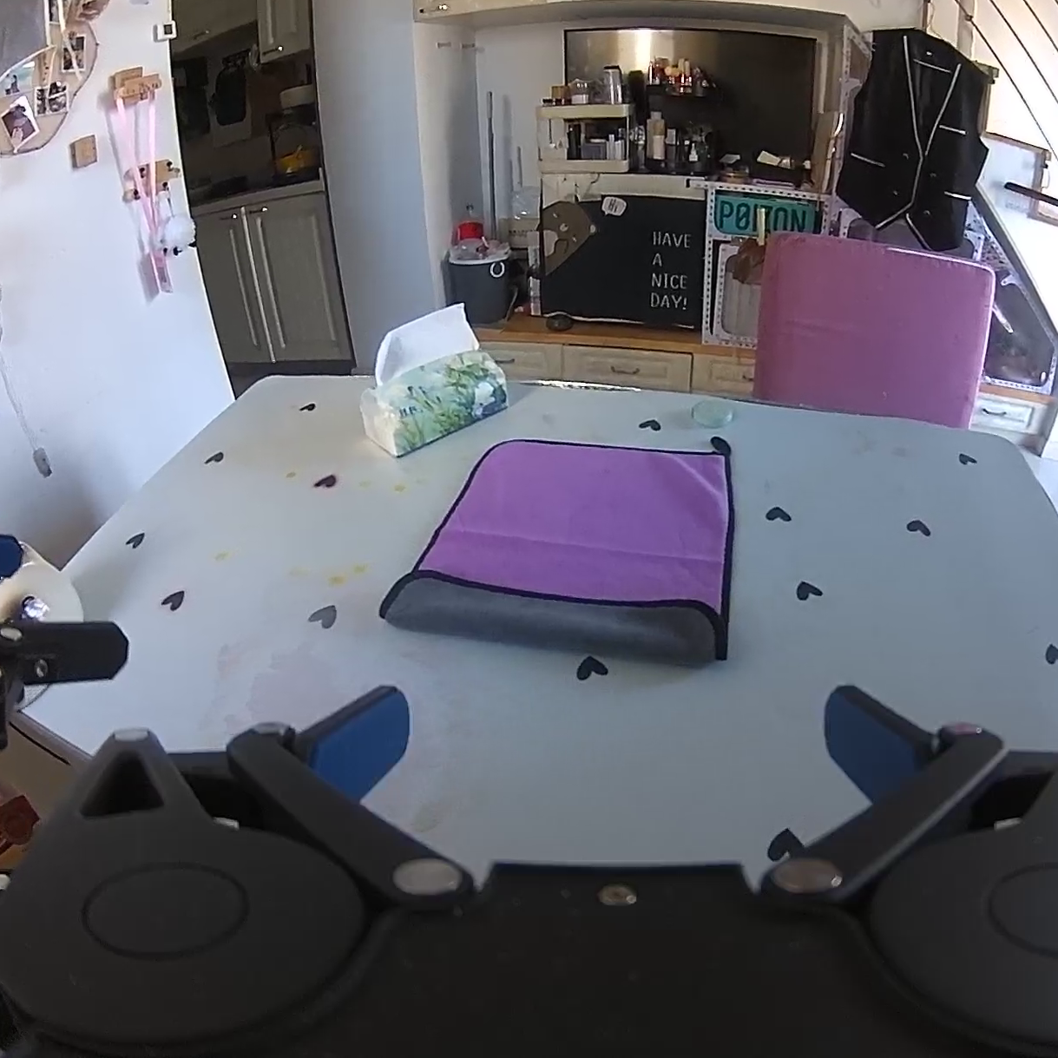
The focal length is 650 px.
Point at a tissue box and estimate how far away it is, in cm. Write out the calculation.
Location: (437, 397)
Edges: (366, 430), (500, 369)
Size in pixels = √((500 − 366)² + (430 − 369)²) = 147 px
True size ≈ 19.0 cm
Depth = focal length × true size ÷ size in pixels = 650 × 19.0 ÷ 147 = 84.0 cm
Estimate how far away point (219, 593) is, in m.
0.574
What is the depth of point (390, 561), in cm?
61.9
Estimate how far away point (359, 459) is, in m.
0.767
